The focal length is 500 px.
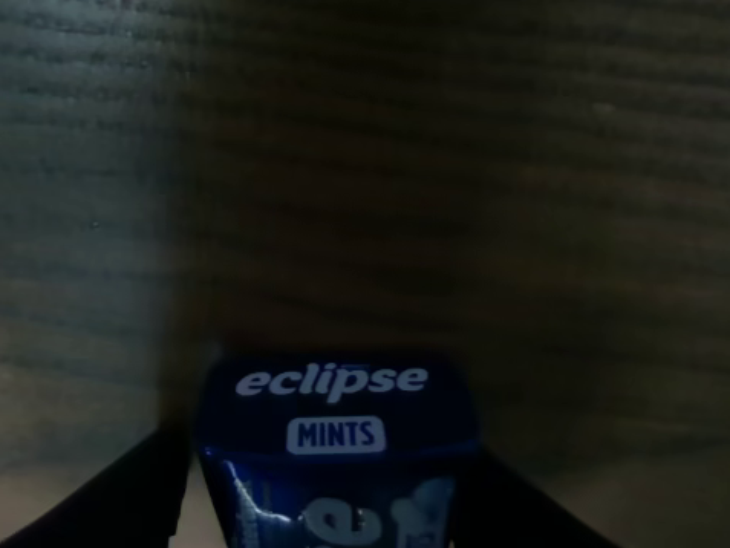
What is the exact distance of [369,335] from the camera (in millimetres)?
82

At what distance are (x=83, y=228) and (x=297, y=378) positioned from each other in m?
0.039

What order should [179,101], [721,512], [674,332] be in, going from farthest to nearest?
[721,512]
[674,332]
[179,101]

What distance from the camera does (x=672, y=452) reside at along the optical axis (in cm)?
10.1

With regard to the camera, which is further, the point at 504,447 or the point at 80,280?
the point at 504,447

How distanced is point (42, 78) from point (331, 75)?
36mm

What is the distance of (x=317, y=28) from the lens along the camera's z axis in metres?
0.060

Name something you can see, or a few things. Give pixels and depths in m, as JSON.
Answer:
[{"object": "small blue mint tin", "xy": [337, 443], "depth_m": 0.068}]

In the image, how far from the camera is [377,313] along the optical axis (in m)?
0.080

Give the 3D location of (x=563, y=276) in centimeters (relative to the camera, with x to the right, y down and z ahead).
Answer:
(3.0, 0.0, 8.0)

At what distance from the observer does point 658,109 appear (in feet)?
0.227

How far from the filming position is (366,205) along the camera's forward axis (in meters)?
0.071

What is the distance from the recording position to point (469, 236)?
0.075 metres

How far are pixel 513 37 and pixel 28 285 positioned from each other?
76mm

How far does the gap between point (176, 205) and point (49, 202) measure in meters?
0.018

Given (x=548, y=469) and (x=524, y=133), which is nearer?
(x=524, y=133)

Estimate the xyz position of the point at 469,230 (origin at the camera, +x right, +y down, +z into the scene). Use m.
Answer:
(0.015, -0.006, 0.075)

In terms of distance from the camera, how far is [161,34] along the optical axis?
5.9cm
